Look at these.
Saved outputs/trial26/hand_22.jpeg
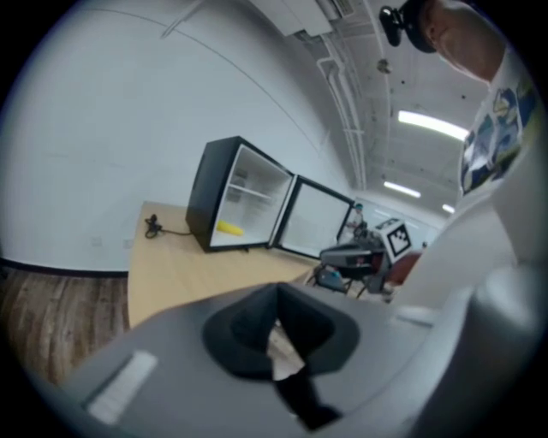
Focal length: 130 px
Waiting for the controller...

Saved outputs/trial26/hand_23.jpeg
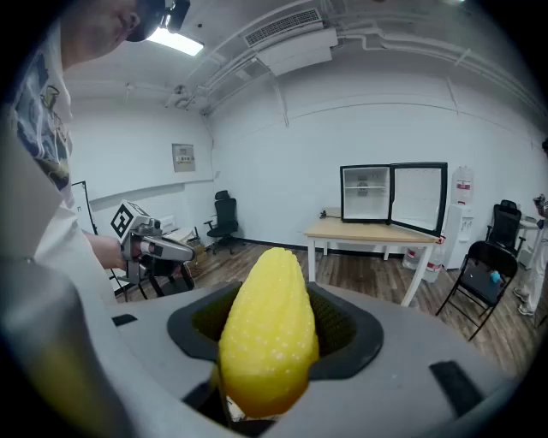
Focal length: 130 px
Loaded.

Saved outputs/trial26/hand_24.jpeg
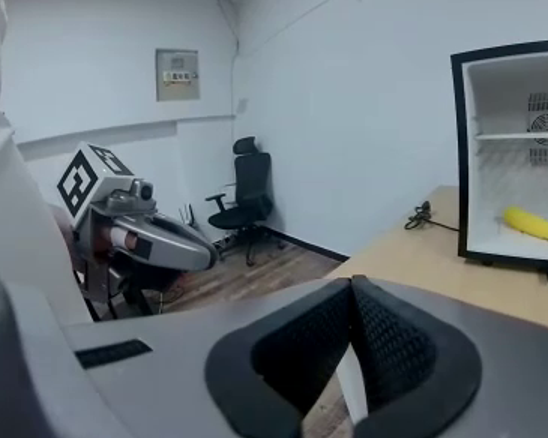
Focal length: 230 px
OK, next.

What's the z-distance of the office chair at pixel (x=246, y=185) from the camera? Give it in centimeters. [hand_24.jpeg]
252 cm.
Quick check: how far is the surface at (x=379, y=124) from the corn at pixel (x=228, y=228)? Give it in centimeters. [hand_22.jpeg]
404 cm.
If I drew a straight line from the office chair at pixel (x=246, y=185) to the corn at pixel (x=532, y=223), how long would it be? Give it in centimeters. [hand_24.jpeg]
242 cm.
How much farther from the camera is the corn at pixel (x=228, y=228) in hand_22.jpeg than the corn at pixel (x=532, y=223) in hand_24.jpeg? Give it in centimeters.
35 cm.
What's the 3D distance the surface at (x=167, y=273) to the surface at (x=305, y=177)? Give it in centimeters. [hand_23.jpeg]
188 cm.
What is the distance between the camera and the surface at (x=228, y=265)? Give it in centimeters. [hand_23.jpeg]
196 cm.
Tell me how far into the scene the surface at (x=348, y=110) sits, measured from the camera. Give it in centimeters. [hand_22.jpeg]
159 cm.
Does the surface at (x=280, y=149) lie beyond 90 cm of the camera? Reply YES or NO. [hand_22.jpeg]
YES.
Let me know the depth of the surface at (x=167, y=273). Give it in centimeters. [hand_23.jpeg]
22 cm.
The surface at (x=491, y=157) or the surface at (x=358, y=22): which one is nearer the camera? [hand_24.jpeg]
The surface at (x=491, y=157).
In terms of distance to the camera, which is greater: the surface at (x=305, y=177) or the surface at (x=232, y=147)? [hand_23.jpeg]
The surface at (x=232, y=147).
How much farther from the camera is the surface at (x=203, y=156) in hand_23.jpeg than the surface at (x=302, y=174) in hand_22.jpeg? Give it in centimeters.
37 cm.
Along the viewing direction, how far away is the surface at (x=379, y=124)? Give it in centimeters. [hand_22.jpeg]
225 cm.
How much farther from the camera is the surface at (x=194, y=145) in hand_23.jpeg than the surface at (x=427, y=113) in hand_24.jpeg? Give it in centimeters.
126 cm.
